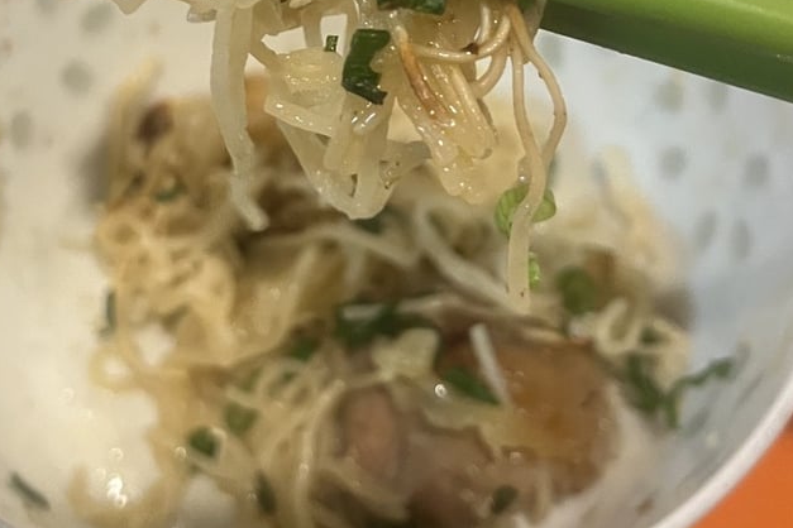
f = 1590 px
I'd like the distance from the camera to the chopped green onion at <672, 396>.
~8.2 in

